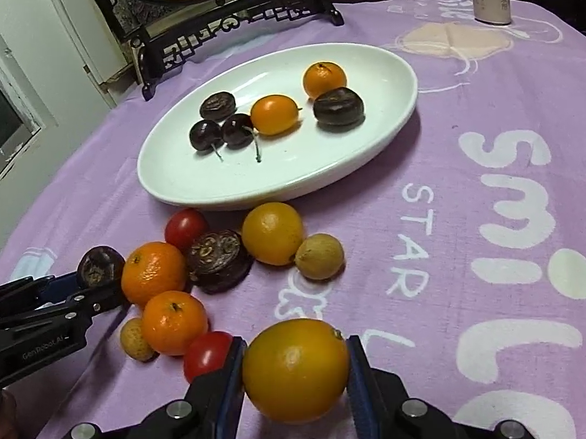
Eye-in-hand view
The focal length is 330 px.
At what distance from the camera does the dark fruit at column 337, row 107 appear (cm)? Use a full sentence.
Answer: From the viewpoint of this photo, the dark fruit at column 337, row 107 is 24 centimeters away.
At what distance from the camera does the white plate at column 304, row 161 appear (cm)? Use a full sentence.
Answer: From the viewpoint of this photo, the white plate at column 304, row 161 is 24 centimeters away.
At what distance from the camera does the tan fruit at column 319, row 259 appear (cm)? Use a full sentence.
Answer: From the viewpoint of this photo, the tan fruit at column 319, row 259 is 17 centimeters away.
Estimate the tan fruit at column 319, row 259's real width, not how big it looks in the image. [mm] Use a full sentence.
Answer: The tan fruit at column 319, row 259 is approximately 25 millimeters in width.
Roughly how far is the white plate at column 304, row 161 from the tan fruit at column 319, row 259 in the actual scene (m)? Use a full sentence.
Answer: The actual distance between the white plate at column 304, row 161 and the tan fruit at column 319, row 259 is close to 0.10 meters.
